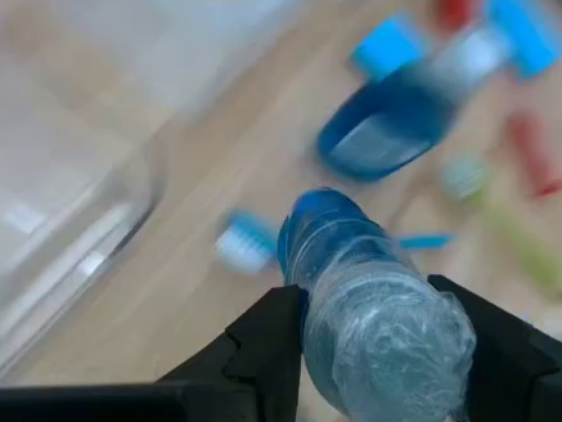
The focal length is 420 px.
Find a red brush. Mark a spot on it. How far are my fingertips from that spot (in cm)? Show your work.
Where the fingertips would meet: at (359, 292), depth: about 11.0 cm
Red brush: at (551, 183), depth: about 45.1 cm
Ahead = object depth - fingertip depth = 45.1 - 11.0 = 34.1 cm
Right of the fingertips: about 24.1 cm
Down from the fingertips: about -5.9 cm
Straight-line distance = sqrt(ahead^2 + right^2 + down^2) = sqrt(34.1^2 + 24.1^2 + (-5.9)^2) = 42.2 cm
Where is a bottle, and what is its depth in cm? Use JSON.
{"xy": [387, 336], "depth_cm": 7.3}
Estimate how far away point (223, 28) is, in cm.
34.3
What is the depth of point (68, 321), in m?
0.257
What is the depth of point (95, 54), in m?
0.299
